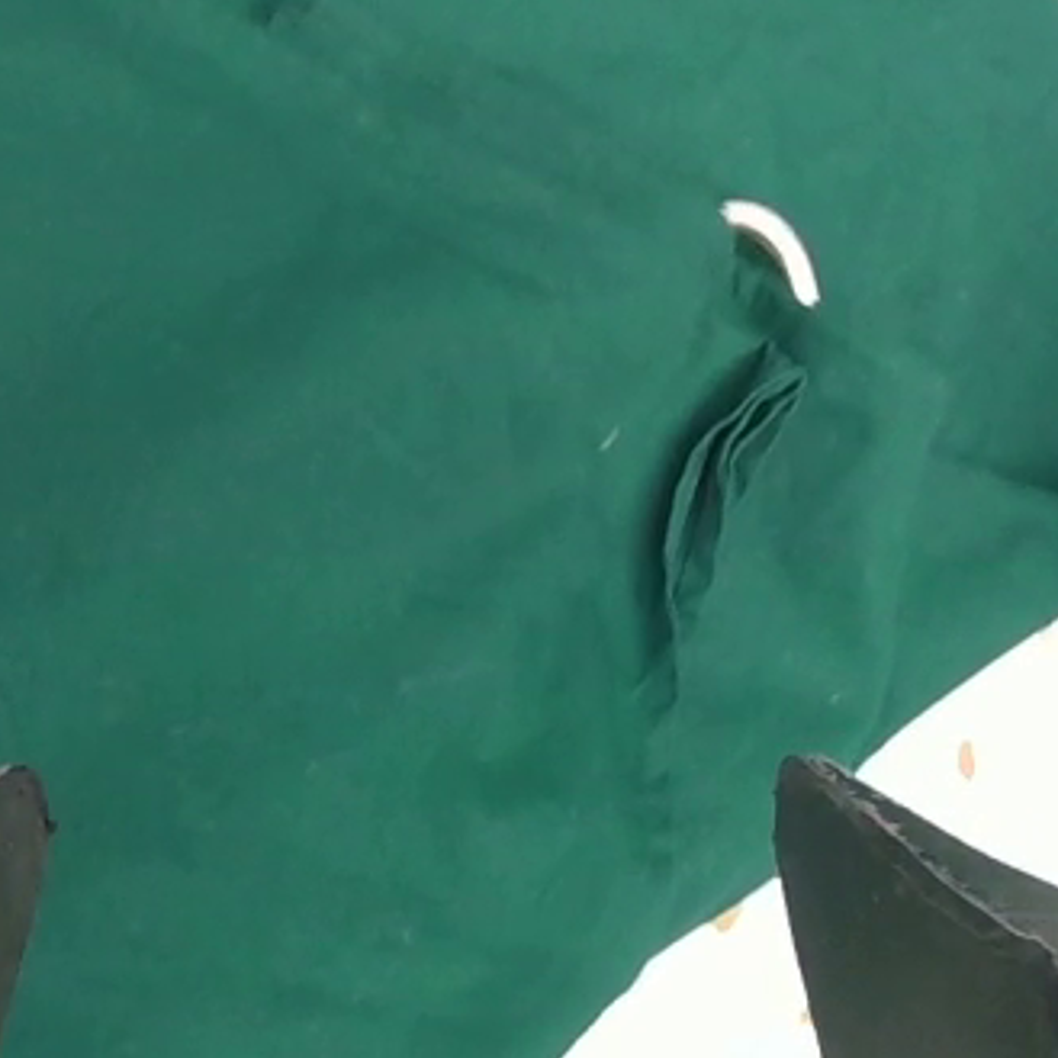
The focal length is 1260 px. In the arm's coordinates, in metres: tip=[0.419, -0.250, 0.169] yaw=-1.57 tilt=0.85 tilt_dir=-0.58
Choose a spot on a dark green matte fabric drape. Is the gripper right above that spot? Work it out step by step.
Dark green matte fabric drape: pixel (213, 371)
Where the gripper would land: (140, 629)
Gap right in the image ≈ 0.017 m
Gap up in the image ≈ 0.048 m
Image right, in the arm's axes = (cos(yaw), sin(yaw)) = (cos(-1.57), sin(-1.57)) = (0.001, -1.000)
Image up, in the arm's axes = (-sin(yaw), cos(yaw)) = (1.000, 0.001)
Move = gap right × image right + gap up × image up = 0.017 × (0.001, -1.000) + 0.048 × (1.000, 0.001) = (0.048, -0.017) m
Goal = tip + move = (0.419, -0.250) + (0.048, -0.017) = (0.467, -0.267) m
Length of the move = √(0.048² + (-0.017)²) = 0.051 m
Lined up (within 0.02 m)? 0.051 ≥ 0.02, so no
